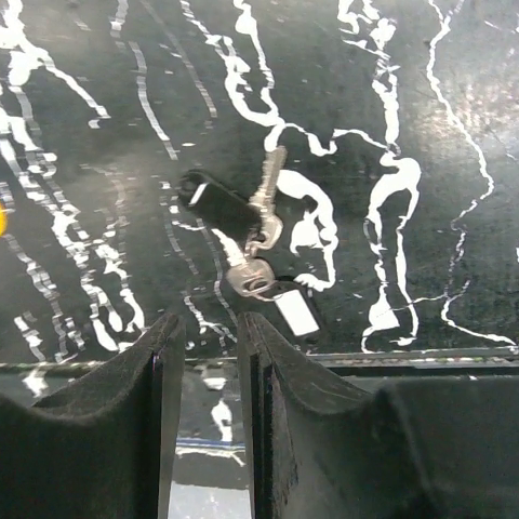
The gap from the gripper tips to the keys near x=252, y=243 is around 8.1 centimeters.
